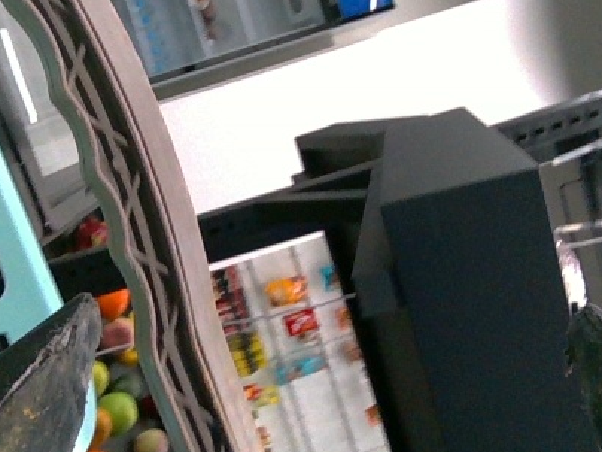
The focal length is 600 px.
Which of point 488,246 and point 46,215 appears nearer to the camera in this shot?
point 488,246

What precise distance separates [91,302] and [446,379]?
0.346 metres

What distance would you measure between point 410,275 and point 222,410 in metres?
0.246

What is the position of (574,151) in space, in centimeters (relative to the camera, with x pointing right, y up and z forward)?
(36.7, 10.1, 80.4)

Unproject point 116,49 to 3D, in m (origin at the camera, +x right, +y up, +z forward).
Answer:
(-0.046, 0.044, 0.143)

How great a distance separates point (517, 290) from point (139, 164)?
0.993 feet

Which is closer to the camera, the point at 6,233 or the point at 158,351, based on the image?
the point at 158,351

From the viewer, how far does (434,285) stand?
385 millimetres

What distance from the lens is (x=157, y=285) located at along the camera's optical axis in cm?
14.6

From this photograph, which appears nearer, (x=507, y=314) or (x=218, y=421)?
(x=218, y=421)

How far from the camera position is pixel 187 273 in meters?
0.151

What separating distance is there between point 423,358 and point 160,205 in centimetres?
29.3

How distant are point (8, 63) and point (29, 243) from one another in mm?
664

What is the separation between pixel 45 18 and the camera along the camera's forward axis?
0.133 m

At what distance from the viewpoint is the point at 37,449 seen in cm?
7.8

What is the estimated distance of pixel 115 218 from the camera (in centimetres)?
14.0

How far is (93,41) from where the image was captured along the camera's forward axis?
0.445ft

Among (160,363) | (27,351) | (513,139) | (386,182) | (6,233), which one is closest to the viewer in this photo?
(27,351)

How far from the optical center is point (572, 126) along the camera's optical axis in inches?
31.17

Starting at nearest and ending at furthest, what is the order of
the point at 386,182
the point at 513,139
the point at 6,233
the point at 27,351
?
1. the point at 27,351
2. the point at 6,233
3. the point at 386,182
4. the point at 513,139

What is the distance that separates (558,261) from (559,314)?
0.035 meters

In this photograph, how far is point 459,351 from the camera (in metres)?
0.395

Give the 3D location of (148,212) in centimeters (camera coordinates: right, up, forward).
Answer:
(-3.8, 0.3, 14.5)
